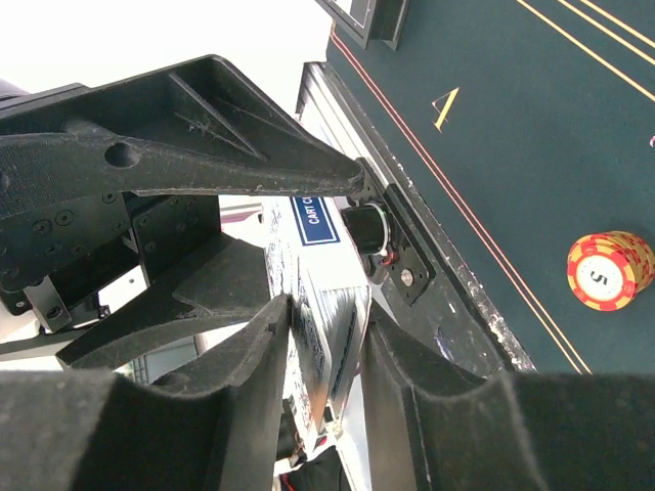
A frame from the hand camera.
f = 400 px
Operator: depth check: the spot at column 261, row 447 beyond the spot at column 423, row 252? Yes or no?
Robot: no
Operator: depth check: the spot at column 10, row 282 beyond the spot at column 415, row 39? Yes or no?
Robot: no
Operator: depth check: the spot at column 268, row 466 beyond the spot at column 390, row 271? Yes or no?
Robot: no
